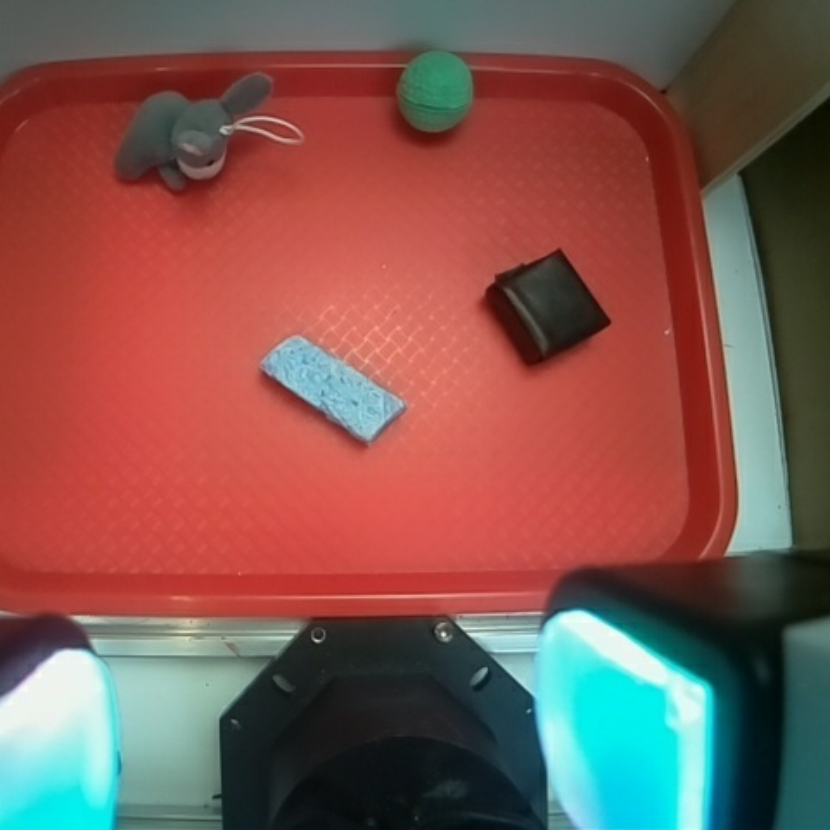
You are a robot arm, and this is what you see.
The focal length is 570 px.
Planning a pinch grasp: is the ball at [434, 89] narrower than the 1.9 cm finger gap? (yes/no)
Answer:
no
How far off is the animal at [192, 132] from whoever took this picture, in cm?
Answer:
28.4 cm
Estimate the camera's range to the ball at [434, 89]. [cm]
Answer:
30.5 cm
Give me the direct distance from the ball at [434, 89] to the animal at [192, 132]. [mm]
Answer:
133 mm
